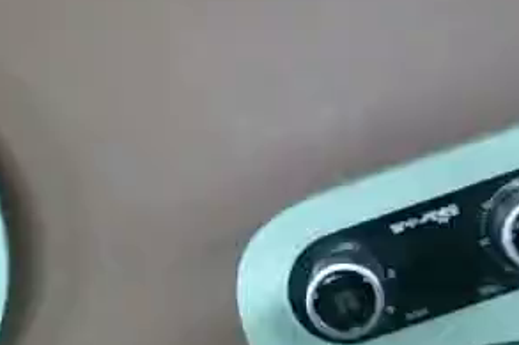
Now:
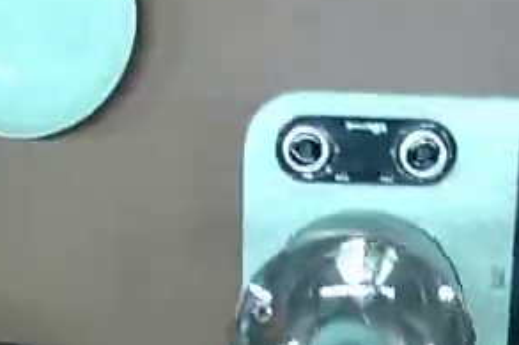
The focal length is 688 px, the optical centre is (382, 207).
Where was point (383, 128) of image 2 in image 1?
[453, 210]
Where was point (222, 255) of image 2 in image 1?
out of view
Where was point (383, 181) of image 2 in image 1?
[485, 294]
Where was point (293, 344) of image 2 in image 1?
out of view
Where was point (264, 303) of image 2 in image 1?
out of view
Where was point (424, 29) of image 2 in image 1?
[441, 26]
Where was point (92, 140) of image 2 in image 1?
out of view
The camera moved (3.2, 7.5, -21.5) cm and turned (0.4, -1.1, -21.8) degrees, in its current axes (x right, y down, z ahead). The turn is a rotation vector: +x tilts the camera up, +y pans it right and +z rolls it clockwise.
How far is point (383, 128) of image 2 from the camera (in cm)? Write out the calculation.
Same point in image 1: (453, 210)
Lens distortion: small
Corrected for the turn = (453, 210) rotated by (-0.4, 1.1, 21.8) degrees = (459, 243)
Shift in y = 243 - 128 = 115 px
Pixels from centre = 243 - 207 = 36 px
Depth = (focal length · move down - pixels from centre · move ahead) / shift = (688 · 7.5 - 36 · (-21.5)) / 115 = (5160 - (-774)) / 115 = 5934 / 115 = 51.6 cm
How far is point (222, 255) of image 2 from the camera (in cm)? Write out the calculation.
Same point in image 1: out of view, so can't triangulate
Depth ≈ 58.1 cm
